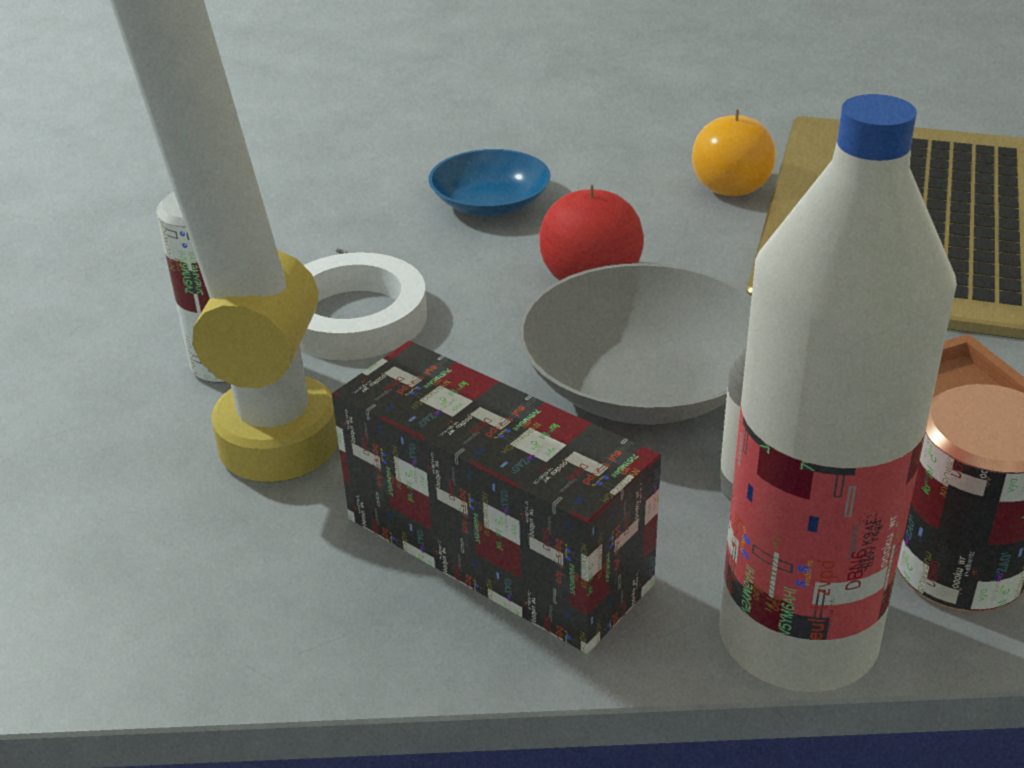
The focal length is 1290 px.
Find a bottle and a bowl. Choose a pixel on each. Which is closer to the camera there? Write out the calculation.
Bottle: pixel (834, 409), depth ≈ 56.9 cm
Bowl: pixel (489, 181), depth ≈ 114.0 cm
Compare the depths: 56.9 < 114.0
Closer: bottle
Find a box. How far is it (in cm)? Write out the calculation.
Location: (500, 491)
Opposite edges: (335, 391), (654, 571)
Apparent size = √((654 - 335)² + (571 - 391)²) = 366 px
True size ≈ 20.9 cm
Depth = focal length · true size / apparent size = 1290 · 20.9 / 366 = 73.7 cm
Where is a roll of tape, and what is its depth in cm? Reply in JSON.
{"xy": [372, 327], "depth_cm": 92.5}
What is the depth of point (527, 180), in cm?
112.9
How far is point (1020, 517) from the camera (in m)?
0.676
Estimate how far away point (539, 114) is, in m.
1.260
